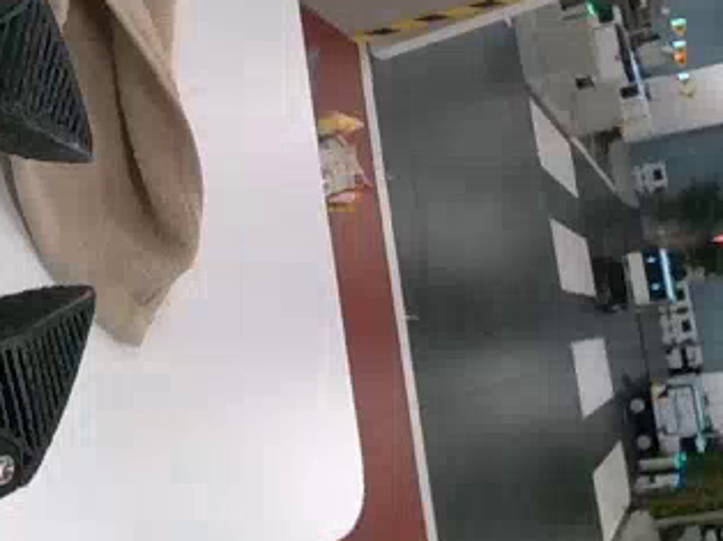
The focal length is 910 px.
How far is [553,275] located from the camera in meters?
6.412

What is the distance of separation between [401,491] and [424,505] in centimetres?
22.6

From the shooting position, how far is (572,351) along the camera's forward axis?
659.5 cm

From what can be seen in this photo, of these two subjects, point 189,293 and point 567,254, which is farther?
point 567,254

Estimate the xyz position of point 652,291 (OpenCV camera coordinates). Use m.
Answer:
(2.862, 0.202, 8.819)

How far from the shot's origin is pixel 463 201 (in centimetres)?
432.4

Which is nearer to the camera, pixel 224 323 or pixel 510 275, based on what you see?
pixel 224 323

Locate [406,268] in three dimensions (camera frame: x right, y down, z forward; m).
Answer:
(0.168, -0.011, 3.359)

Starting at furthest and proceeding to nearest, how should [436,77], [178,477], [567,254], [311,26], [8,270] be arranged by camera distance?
[567,254] > [436,77] > [311,26] > [178,477] > [8,270]

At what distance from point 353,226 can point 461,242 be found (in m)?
1.351

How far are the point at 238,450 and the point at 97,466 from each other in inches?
4.24

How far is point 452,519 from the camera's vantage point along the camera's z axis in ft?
10.985

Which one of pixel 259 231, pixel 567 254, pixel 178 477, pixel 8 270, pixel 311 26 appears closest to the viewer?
pixel 8 270

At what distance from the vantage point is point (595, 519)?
6264 millimetres

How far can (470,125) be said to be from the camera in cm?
477.8

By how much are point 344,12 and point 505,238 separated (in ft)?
8.064

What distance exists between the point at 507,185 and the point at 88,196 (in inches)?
204.51

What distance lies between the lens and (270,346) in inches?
19.92

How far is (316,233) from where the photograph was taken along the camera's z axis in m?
0.588

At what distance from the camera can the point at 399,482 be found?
2.931 meters

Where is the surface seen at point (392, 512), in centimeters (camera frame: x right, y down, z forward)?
(9.8, 74.0, 282.1)

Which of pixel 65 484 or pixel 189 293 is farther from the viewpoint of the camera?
pixel 189 293

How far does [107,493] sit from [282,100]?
291 millimetres
